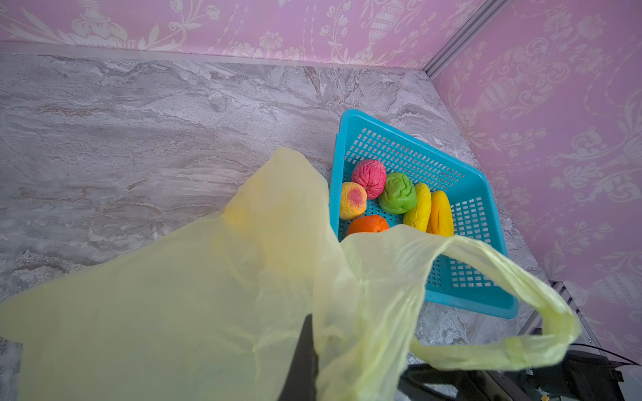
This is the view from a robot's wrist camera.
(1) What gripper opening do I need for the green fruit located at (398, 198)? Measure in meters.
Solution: 0.066
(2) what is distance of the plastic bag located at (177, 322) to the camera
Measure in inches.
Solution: 10.6
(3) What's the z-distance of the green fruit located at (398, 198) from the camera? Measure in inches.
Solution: 16.6
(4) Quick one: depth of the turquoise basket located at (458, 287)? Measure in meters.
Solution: 0.438
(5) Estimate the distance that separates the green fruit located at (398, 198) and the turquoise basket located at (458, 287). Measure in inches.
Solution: 8.0
